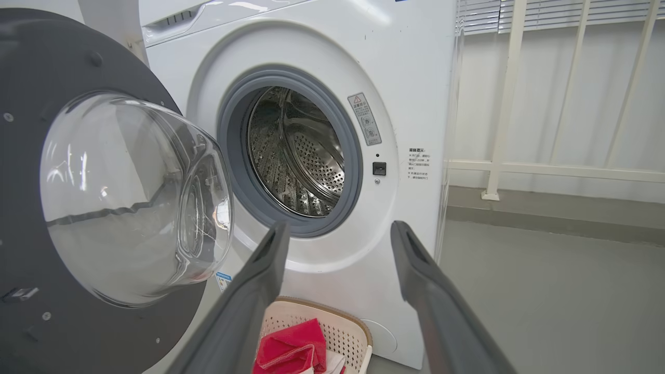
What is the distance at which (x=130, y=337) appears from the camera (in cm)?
30.7

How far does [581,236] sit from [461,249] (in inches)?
19.52

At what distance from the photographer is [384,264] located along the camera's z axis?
1.518 ft

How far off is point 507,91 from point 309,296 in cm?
107.4

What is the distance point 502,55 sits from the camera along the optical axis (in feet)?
3.440

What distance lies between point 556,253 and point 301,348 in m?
0.968

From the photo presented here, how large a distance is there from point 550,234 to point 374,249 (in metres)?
0.985

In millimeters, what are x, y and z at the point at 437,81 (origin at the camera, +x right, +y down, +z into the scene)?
(131, -160, 316)

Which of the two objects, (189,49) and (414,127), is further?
(189,49)

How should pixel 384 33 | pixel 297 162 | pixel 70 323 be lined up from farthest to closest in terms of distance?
pixel 297 162 > pixel 384 33 > pixel 70 323

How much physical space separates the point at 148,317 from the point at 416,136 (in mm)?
436

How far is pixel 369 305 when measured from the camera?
0.521m

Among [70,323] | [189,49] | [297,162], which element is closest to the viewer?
[70,323]

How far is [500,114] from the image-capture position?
103.0 centimetres

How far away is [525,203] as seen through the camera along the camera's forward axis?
3.700 feet

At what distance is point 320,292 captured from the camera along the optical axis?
56.8 centimetres

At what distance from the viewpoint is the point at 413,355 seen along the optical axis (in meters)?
0.530

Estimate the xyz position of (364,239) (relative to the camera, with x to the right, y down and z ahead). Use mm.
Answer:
(61, 57, 479)

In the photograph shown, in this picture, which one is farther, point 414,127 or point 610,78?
point 610,78

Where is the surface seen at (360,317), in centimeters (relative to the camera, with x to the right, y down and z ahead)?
(6.1, 23.0, 54.6)

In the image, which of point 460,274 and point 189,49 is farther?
point 460,274

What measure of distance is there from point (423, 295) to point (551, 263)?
1.087m

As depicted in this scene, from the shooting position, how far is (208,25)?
0.425 m
